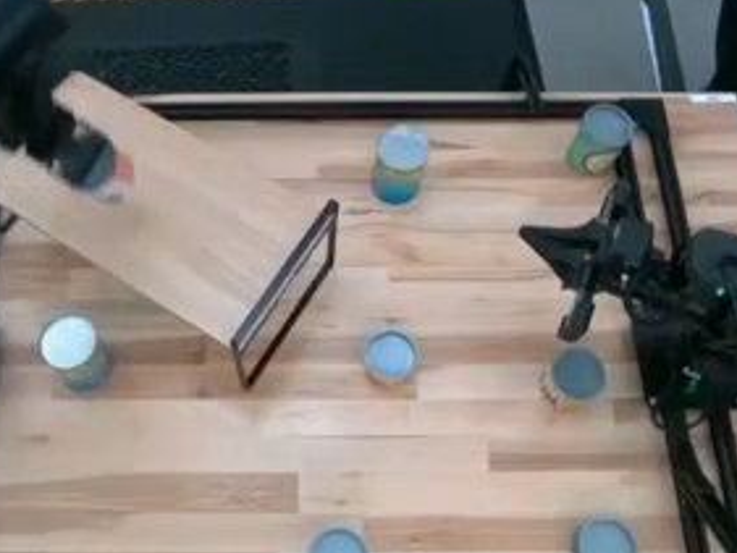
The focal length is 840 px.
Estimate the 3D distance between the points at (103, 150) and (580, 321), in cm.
49.9
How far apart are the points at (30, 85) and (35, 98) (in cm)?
2.2
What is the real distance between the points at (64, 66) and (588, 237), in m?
0.561
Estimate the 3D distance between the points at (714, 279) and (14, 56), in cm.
66.2
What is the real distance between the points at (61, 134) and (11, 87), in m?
0.060
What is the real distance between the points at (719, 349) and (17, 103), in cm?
76.2
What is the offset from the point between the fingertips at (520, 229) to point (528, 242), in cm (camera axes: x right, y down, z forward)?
0.7, 1.4, -0.6
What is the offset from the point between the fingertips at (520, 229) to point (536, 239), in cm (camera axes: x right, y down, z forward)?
1.3, 1.1, -1.4
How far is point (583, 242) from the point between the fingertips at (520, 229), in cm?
6.8
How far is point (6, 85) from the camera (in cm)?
73.0
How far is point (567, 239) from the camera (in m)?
0.910
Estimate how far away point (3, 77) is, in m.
0.727
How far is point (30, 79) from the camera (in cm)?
75.2
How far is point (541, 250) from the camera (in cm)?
90.4
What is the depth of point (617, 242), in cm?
82.6
